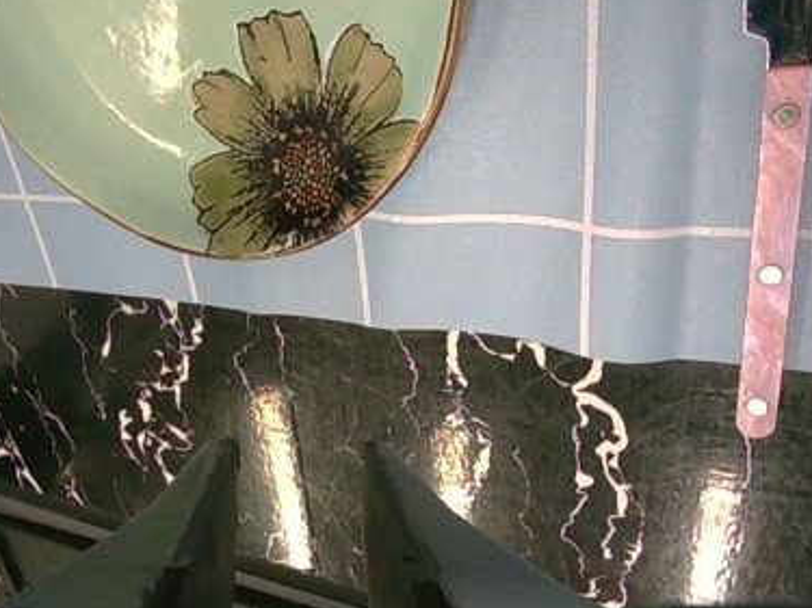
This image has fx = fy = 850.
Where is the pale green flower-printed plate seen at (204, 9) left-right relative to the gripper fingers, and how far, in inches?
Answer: 1.2 inches to the left
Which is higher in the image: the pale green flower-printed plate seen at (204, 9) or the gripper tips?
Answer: the pale green flower-printed plate seen at (204, 9)
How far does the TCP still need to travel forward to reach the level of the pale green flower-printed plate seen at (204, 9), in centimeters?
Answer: around 18.4 centimeters
